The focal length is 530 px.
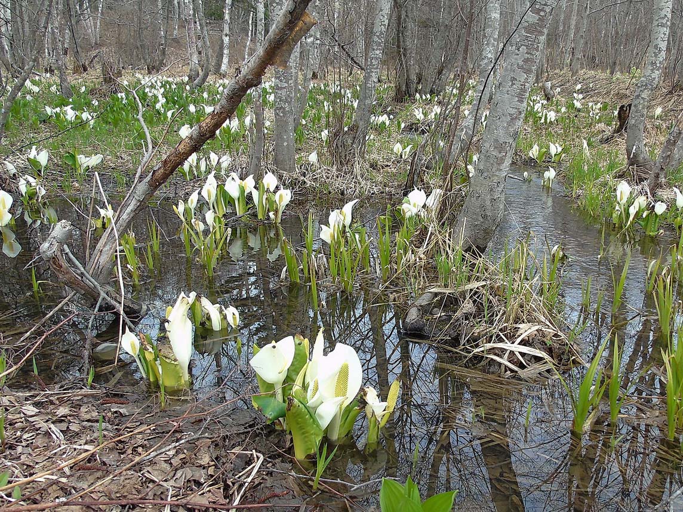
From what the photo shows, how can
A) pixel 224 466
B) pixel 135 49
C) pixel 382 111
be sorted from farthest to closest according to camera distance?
1. pixel 135 49
2. pixel 382 111
3. pixel 224 466

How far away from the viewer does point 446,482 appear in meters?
1.96

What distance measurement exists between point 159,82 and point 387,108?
589cm

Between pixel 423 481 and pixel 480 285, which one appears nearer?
pixel 423 481

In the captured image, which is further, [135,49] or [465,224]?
[135,49]

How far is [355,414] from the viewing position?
2.08 meters

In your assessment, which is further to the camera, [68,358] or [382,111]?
[382,111]

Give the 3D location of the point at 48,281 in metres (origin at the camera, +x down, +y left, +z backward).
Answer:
(0.16, 1.80, -3.26)

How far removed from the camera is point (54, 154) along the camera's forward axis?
23.2 feet

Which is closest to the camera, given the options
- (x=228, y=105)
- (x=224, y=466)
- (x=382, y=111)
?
(x=224, y=466)

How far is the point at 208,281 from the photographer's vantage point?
389 cm

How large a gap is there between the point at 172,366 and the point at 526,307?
191 centimetres

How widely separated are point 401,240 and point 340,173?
3.02 meters

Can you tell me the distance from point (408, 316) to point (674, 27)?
45.9ft

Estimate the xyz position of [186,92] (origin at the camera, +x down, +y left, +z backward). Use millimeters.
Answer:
(-3558, 3376, -11594)

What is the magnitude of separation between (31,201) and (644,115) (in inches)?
279

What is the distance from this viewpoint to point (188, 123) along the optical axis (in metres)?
8.34

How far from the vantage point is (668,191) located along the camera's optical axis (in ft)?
19.2

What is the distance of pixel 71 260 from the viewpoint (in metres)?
2.80

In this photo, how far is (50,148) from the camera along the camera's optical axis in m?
7.13

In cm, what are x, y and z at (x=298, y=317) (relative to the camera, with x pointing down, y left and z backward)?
(39, 27, -337)

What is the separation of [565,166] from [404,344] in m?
6.04

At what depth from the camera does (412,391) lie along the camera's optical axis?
2.56 m
